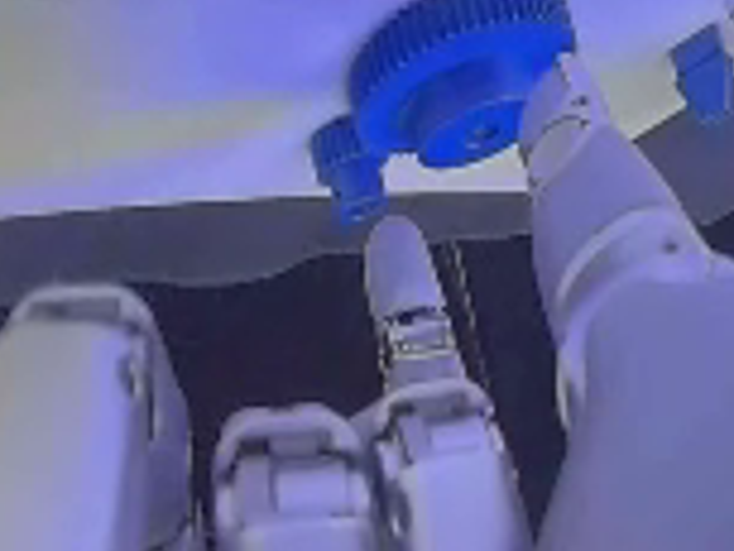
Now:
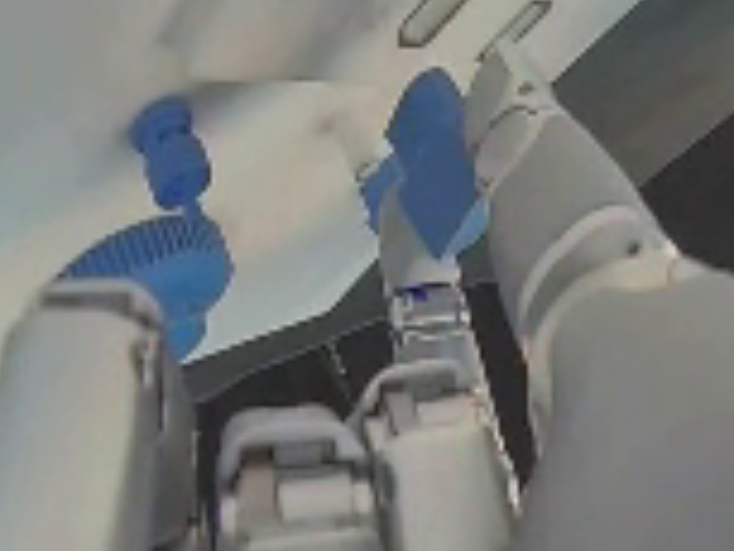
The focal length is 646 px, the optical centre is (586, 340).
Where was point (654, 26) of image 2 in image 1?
out of view
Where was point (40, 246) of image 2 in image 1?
out of view
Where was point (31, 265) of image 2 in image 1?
out of view
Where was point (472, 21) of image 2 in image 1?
out of view
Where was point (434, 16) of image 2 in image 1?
out of view
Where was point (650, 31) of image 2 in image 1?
out of view
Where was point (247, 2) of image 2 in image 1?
out of view
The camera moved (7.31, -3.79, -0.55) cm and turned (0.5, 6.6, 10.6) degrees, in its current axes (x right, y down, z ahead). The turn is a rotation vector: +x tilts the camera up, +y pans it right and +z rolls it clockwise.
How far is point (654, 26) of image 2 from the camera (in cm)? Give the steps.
Match in image 1: out of view, so can't triangulate
Estimated depth ≈ 27.4 cm
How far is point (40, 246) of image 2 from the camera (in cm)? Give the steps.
Match in image 1: out of view, so can't triangulate
Estimated depth ≈ 11.9 cm
